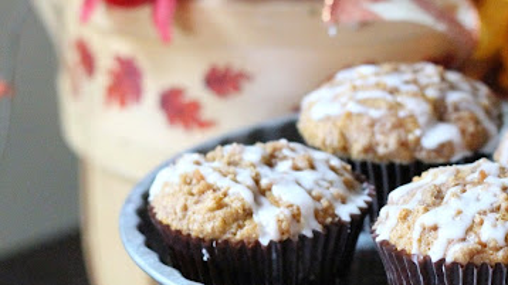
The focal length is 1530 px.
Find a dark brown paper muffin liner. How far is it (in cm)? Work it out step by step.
Position in the image: (268, 264)
Edges: (172, 261), (348, 267)
Size in the image = sqrt((348 - 172)**2 + (267 - 261)**2) = 176 px
Actual size ~ 6.3 cm
Depth = focal length * actual size / size in the image = 1530 * 6.3 / 176 = 54.8 cm
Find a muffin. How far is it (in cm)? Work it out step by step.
Position in the image: (260, 220)
Edges: (149, 206), (356, 234)
Size in the image = sqrt((356 - 149)**2 + (234 - 206)**2) = 209 px
Actual size ~ 7.5 cm
Depth = focal length * actual size / size in the image = 1530 * 7.5 / 209 = 54.9 cm
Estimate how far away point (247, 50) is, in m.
0.66
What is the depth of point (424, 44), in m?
0.67
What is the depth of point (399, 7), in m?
0.64
